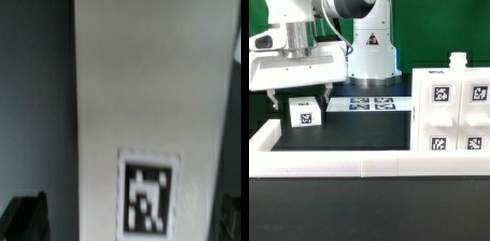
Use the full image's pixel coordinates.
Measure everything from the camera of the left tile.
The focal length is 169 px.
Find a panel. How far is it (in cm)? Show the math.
Position in the image: (145, 97)
Edges: (79, 120), (223, 120)
Apparent size = 223 - 79 = 144 px
Actual size ≈ 6.0 cm
Distance = focal length · actual size / apparent size = 169 · 6.0 / 144 = 7.0 cm
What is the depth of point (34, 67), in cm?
9.5
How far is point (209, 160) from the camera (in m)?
0.074
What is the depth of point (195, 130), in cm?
7.1
